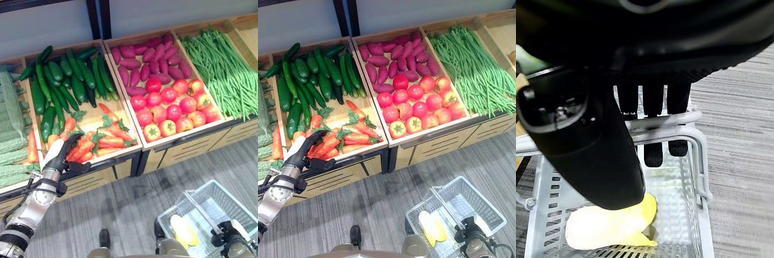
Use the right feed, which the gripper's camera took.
In this picture, how far from the camera is the spot at pixel (747,134)? A rough figure will do.
721 millimeters.
Estimate the distance from the camera to the spot at pixel (604,156). A rough figure will do.
63 millimeters.
For this image, determine the depth of the spot at pixel (631,151). A rough figure will do.
75 millimeters.
depth from camera for the spot at pixel (630,127)
A rough figure will do.
99 millimeters.
What's the camera's distance to the spot at pixel (538,68)? A rough figure will do.
51 millimeters.
